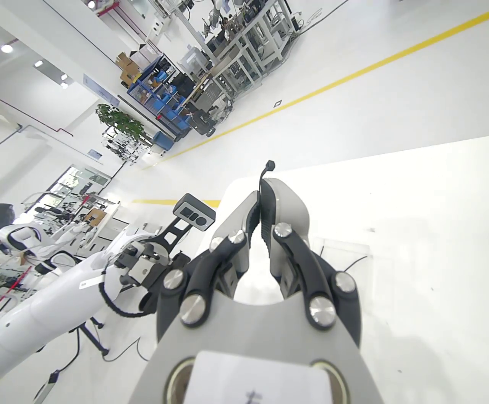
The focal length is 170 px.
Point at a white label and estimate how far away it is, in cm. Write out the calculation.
Position in the image: (263, 376)
Edges: (190, 377), (329, 377)
Span in the image = 329 − 190 = 139 px
True span ≈ 3.6 cm
Depth = focal length × true span ÷ span in the image = 170 × 3.6 ÷ 139 = 4.4 cm
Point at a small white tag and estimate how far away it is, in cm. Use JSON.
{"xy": [89, 283], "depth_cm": 25.5}
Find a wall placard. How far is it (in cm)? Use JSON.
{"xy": [100, 90], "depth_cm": 408.1}
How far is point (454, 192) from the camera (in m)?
0.28
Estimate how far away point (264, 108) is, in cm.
271.4
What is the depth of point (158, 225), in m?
2.71
